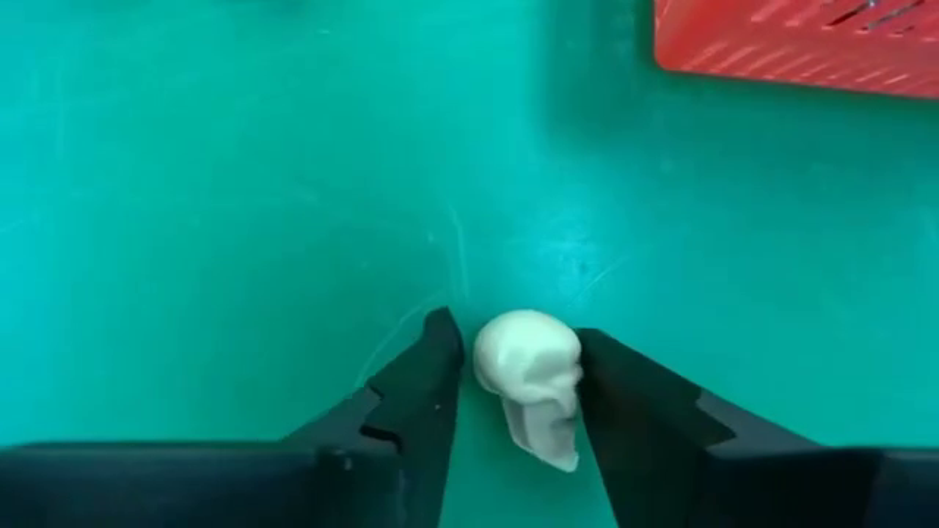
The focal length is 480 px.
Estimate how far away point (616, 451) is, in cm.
8.1
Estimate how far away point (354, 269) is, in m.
0.099
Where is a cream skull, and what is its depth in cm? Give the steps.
Location: (527, 374)
Opposite edges: (527, 310), (527, 451)
Apparent span = 451 − 310 = 141 px
True span ≈ 2.8 cm
Depth = focal length × true span ÷ apparent span = 480 × 2.8 ÷ 141 = 9.5 cm
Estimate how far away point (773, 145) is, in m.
0.111
